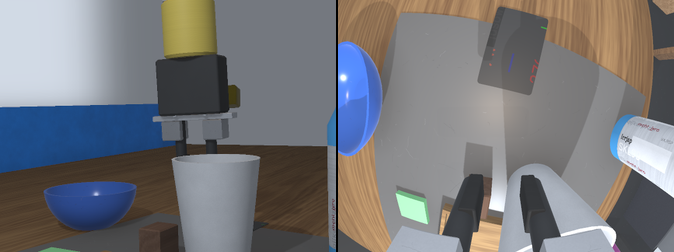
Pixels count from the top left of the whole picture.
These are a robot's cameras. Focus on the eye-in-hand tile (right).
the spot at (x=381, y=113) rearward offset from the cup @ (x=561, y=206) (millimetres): 62
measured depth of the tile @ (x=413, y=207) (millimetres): 165
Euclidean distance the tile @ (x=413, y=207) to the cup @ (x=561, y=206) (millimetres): 190
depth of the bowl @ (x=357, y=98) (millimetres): 134
